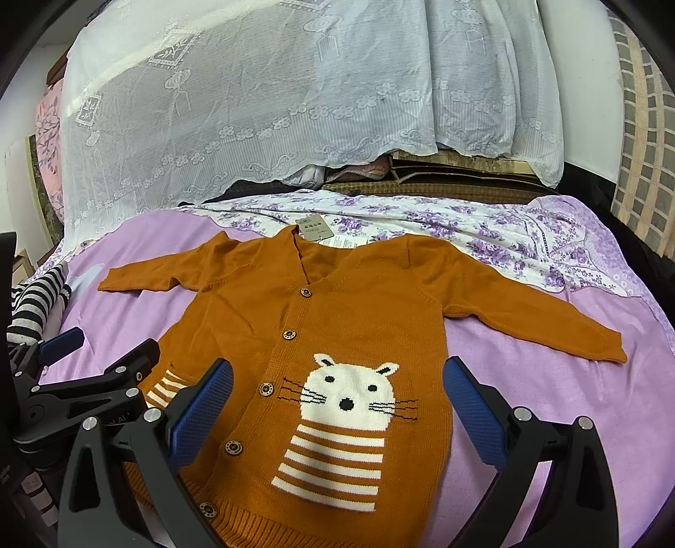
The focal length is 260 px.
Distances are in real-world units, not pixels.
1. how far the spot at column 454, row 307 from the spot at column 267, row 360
19.7 cm.
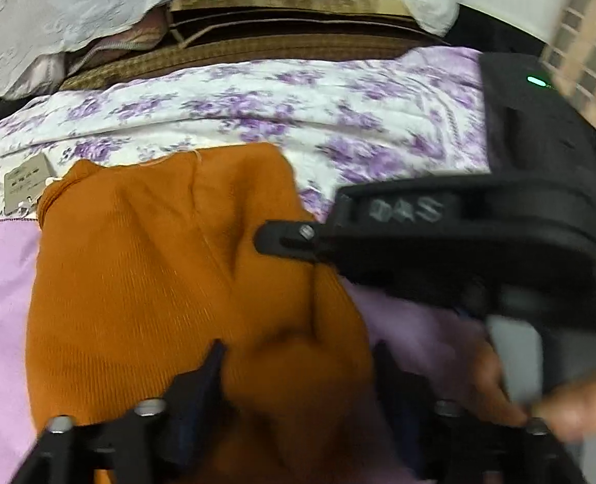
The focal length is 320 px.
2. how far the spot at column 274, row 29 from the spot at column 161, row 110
30.6 cm.
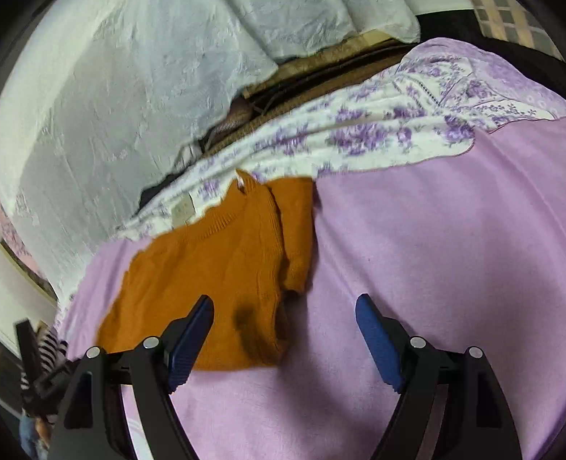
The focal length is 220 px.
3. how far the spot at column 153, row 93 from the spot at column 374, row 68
56.8 cm.
